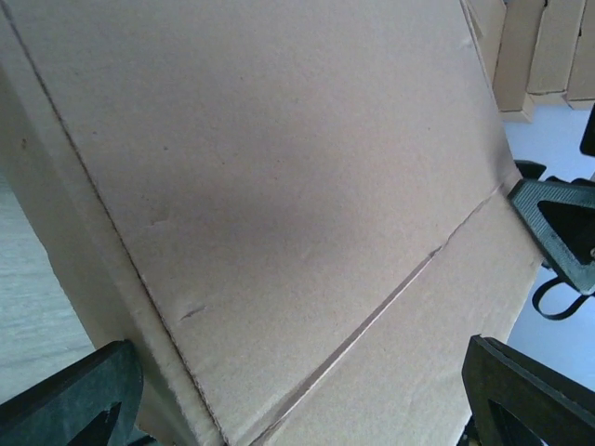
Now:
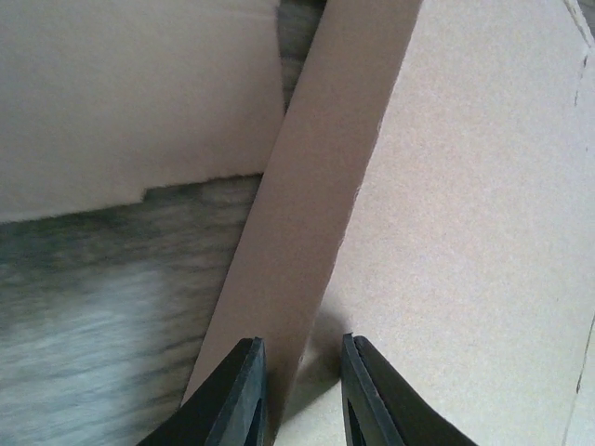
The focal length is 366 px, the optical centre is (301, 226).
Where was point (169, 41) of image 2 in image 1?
out of view
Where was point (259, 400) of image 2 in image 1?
on the gripper
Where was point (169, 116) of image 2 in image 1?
out of view
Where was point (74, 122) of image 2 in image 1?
out of view
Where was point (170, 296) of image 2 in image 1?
out of view
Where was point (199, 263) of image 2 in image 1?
out of view
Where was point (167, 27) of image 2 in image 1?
out of view
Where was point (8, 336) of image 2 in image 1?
out of view
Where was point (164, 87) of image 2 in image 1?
out of view
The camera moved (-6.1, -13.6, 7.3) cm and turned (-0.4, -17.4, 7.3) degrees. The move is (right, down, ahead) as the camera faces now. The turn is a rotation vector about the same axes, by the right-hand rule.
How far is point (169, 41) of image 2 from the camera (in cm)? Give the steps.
Same point in image 1: out of view, so can't triangulate
Depth ≈ 11.6 cm
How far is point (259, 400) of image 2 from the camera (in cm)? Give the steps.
Same point in image 1: it moves with the camera, so can't triangulate
Depth ≈ 8.5 cm
